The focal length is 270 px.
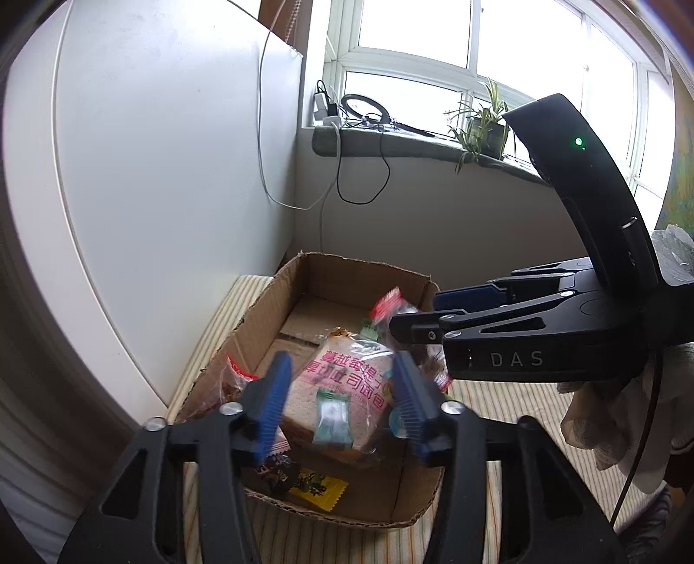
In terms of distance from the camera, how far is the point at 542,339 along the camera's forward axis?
65 mm

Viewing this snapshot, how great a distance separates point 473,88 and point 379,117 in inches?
22.54

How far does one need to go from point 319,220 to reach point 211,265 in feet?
1.498

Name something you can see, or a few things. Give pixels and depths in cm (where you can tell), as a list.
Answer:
- open cardboard box [260, 321]: 24.7 cm
- white cabinet [152, 174]: 16.0 cm
- bread packet [343, 382]: 19.9 cm
- yellow packet [319, 488]: 14.9 cm
- small green packet [332, 417]

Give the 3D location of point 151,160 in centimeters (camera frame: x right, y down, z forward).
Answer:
(-15.2, -10.2, 15.4)

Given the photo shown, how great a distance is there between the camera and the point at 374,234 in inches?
28.54

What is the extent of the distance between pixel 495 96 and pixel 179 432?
94.5cm

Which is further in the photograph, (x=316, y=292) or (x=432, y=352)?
(x=316, y=292)

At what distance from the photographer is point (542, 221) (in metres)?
0.645

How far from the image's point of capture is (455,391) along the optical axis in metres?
0.245

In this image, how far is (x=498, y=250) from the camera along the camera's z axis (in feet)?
2.336

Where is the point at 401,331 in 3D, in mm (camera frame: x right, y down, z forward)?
(34, 25, 152)

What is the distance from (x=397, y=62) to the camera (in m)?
0.953

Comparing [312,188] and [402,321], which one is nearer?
[402,321]

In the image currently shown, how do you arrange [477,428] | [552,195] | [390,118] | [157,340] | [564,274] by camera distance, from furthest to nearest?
[390,118] > [552,195] > [157,340] > [564,274] > [477,428]

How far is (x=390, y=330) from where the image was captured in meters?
0.162

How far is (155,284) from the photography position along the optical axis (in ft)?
0.626

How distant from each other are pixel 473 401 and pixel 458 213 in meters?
0.573
